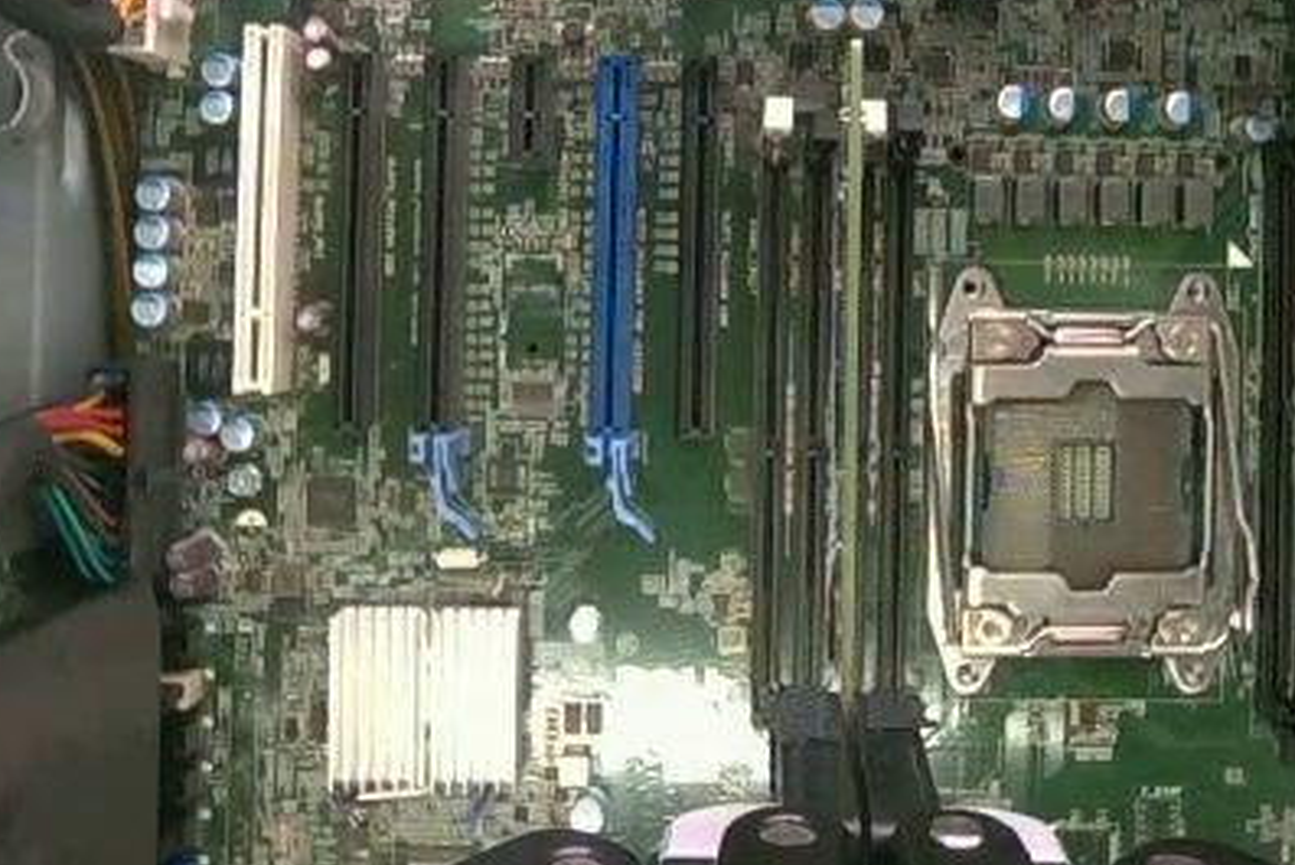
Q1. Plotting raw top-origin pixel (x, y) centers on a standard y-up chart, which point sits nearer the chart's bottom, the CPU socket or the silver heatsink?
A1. the CPU socket

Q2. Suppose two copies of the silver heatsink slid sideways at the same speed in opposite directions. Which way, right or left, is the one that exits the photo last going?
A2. right

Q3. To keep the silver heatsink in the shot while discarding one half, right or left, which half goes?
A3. right

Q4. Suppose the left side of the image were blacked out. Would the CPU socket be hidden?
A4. no

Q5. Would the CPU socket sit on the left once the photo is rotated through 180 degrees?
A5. yes

